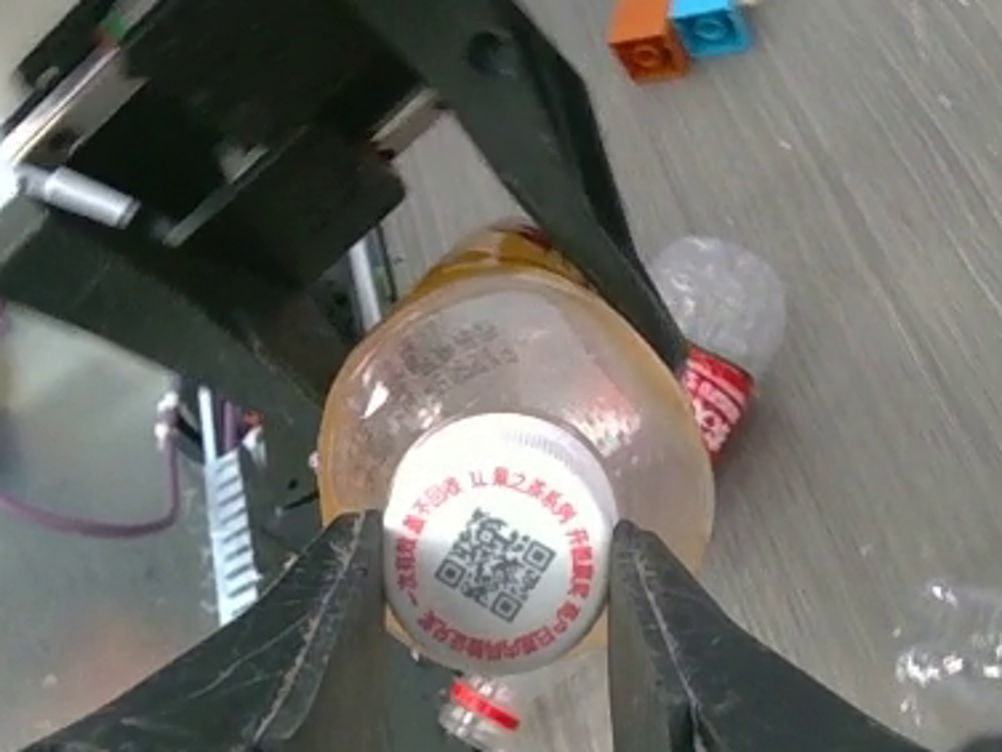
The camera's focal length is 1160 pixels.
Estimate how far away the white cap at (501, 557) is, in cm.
13.9
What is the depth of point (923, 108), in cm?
51.6
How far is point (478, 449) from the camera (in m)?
0.137
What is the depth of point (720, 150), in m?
0.562
